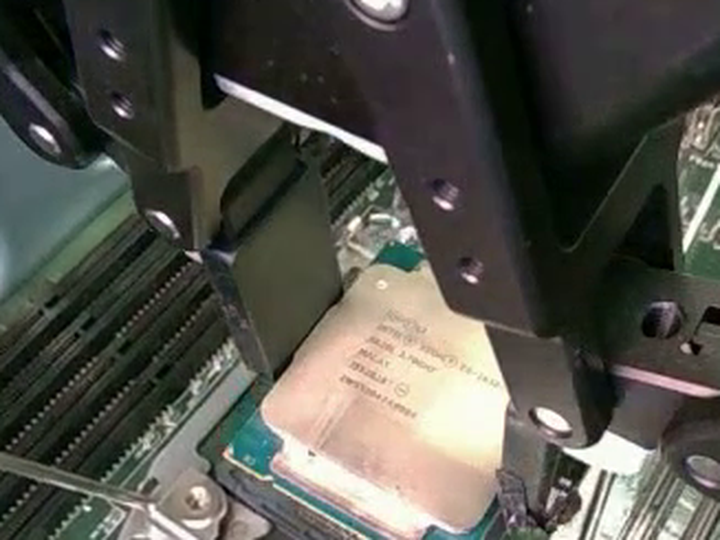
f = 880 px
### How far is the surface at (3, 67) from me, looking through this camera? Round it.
~12 centimeters

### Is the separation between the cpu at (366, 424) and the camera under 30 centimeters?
Yes

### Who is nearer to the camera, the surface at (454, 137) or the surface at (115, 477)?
The surface at (454, 137)

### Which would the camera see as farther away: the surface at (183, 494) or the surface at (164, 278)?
The surface at (164, 278)

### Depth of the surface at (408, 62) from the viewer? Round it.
~7 centimeters

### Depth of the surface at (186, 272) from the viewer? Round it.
~20 centimeters

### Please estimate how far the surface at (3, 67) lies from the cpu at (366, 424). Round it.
~8 centimeters

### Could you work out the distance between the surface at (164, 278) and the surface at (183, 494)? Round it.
~5 centimeters

